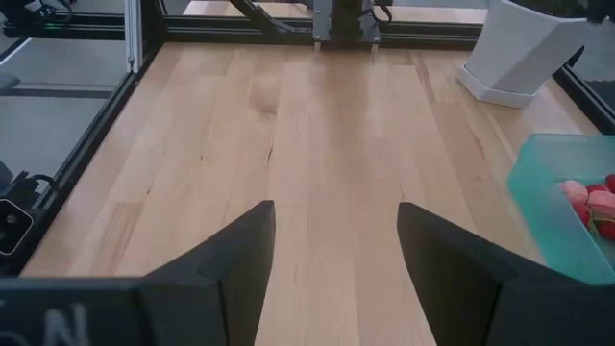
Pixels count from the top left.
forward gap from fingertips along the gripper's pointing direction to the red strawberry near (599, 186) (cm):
24.8
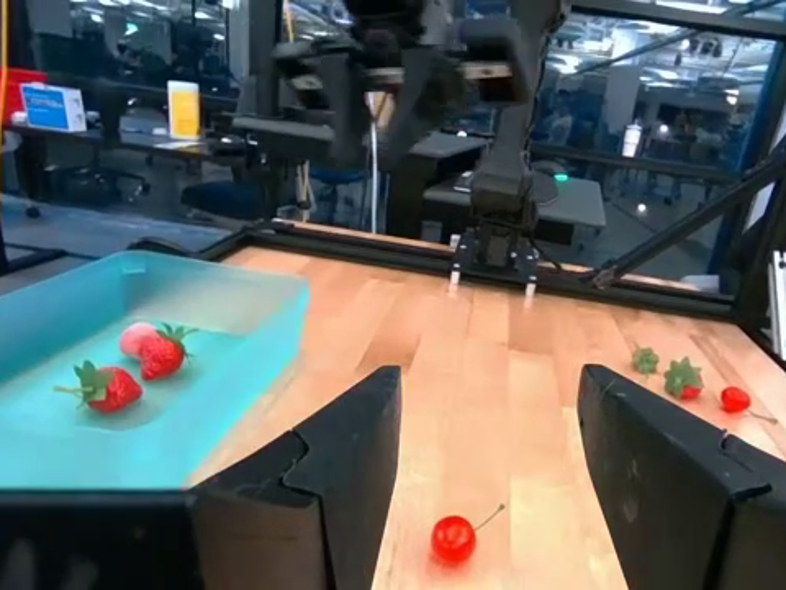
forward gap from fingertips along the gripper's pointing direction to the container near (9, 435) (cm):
13.3
